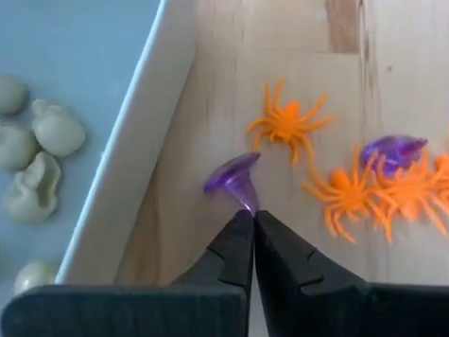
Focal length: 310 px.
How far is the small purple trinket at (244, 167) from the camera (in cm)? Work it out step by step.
Physical size: about 1.7 cm
Endpoints: (232, 195), (251, 153)
Apparent size = sqrt((251 - 232)^2 + (195 - 153)^2) = 46 px
Depth = focal length * physical size / apparent size = 310 * 1.7 / 46 = 11.5 cm
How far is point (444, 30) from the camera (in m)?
0.129
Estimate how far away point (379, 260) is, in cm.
11.4
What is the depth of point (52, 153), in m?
0.110
